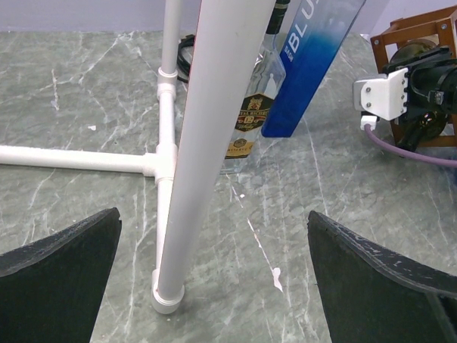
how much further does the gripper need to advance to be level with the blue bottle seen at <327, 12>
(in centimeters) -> Roughly 35.4 centimeters
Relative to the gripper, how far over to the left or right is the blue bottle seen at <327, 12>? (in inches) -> Right by 5.3 inches
